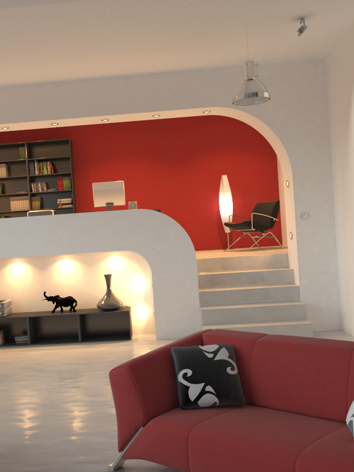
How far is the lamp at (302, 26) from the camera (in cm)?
555.1
